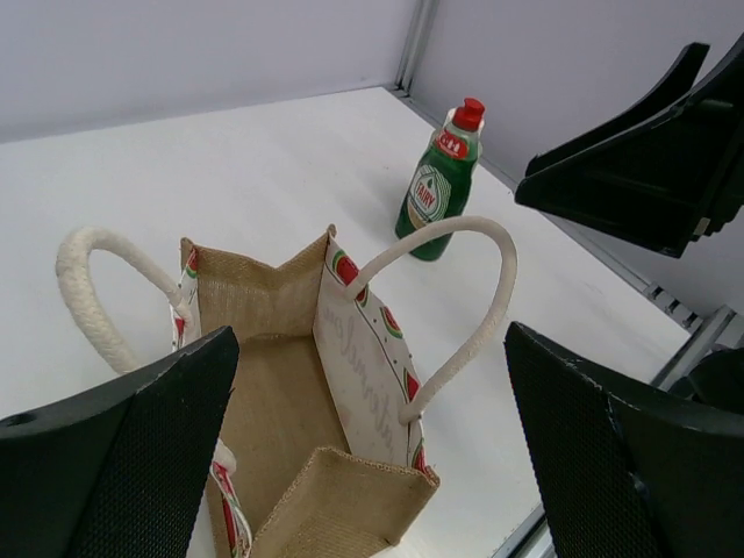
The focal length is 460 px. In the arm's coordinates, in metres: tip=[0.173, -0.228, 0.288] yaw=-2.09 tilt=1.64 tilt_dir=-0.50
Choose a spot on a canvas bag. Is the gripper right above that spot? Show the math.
Canvas bag: pixel (327, 473)
Spot straight below the gripper: (302, 529)
Error right in the image ≈ 0.006 m
Error up in the image ≈ 0.014 m
Image right, in the arm's axes = (cos(yaw), sin(yaw)) = (cos(-2.09), sin(-2.09)) = (-0.496, -0.868)
Image up, in the arm's axes = (-sin(yaw), cos(yaw)) = (0.868, -0.496)
Move = error right × image right + error up × image up = 0.006 × (-0.496, -0.868) + 0.014 × (0.868, -0.496) = (0.009, -0.012) m
New position = tip + move = (0.173, -0.228) + (0.009, -0.012) = (0.182, -0.240) m
Length of the move = √(0.009² + (-0.012)²) = 0.015 m
Lined up (within 0.02 m)? 0.015 < 0.02, so yes
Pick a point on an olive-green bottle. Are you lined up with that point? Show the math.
Olive-green bottle: pixel (437, 194)
Spot straight below the gripper: (302, 529)
Error right in the image ≈ 0.114 m
Error up in the image ≈ 0.354 m
Image right, in the arm's axes = (cos(yaw), sin(yaw)) = (cos(-2.09), sin(-2.09)) = (-0.496, -0.868)
Image up, in the arm's axes = (-sin(yaw), cos(yaw)) = (0.868, -0.496)
Move = error right × image right + error up × image up = 0.114 × (-0.496, -0.868) + 0.354 × (0.868, -0.496) = (0.251, -0.275) m
New position = tip + move = (0.173, -0.228) + (0.251, -0.275) = (0.424, -0.503) m
Length of the move = √(0.251² + (-0.275)²) = 0.372 m
Lined up (within 0.02 m)? 0.372 ≥ 0.02, so no
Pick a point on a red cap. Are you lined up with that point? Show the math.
Red cap: pixel (469, 115)
Spot straight below the gripper: (302, 529)
Error right in the image ≈ 0.121 m
Error up in the image ≈ 0.370 m
Image right, in the arm's axes = (cos(yaw), sin(yaw)) = (cos(-2.09), sin(-2.09)) = (-0.496, -0.868)
Image up, in the arm's axes = (-sin(yaw), cos(yaw)) = (0.868, -0.496)
Move = error right × image right + error up × image up = 0.121 × (-0.496, -0.868) + 0.370 × (0.868, -0.496) = (0.261, -0.289) m
New position = tip + move = (0.173, -0.228) + (0.261, -0.289) = (0.434, -0.517) m
Length of the move = √(0.261² + (-0.289)²) = 0.389 m
Lined up (within 0.02 m)? 0.389 ≥ 0.02, so no
